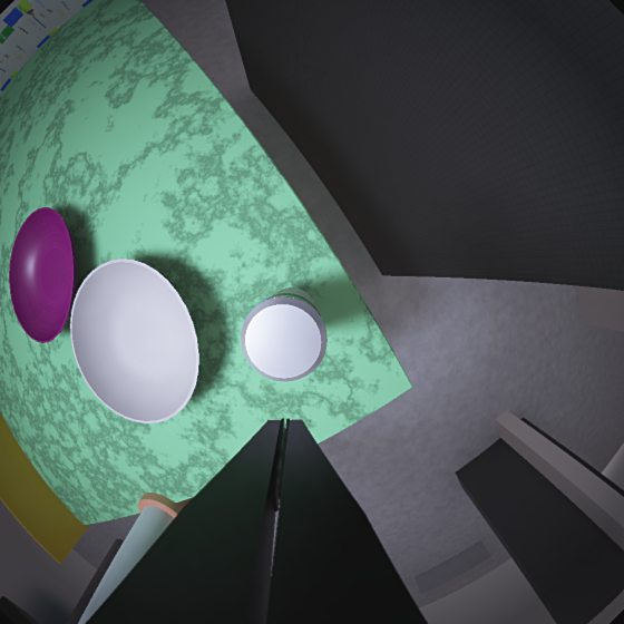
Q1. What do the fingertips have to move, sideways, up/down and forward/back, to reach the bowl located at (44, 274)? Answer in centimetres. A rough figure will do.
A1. left by 40 centimeters / up by 7 centimeters / forward by 19 centimeters

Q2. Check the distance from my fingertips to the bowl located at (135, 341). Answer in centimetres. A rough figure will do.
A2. around 28 centimeters

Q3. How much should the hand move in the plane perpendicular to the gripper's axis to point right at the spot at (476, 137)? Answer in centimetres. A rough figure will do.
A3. right by 24 centimeters / up by 25 centimeters

